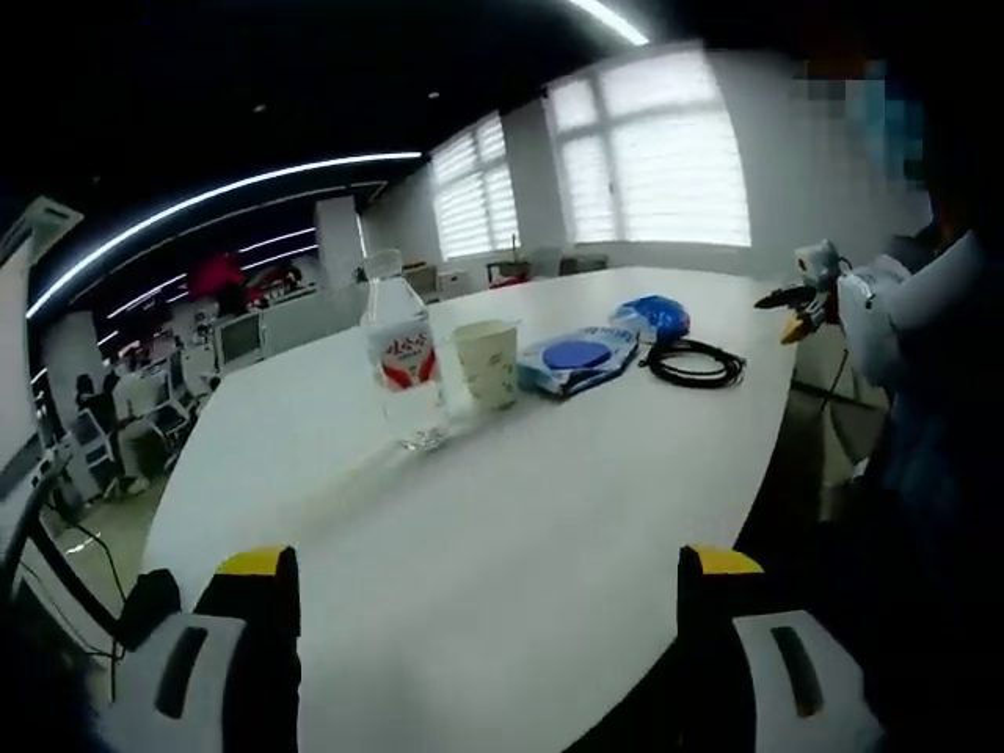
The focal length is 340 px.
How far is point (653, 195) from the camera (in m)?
2.056
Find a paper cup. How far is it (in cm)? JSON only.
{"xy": [487, 344], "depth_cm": 31.7}
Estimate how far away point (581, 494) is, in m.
0.220
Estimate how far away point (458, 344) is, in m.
0.327
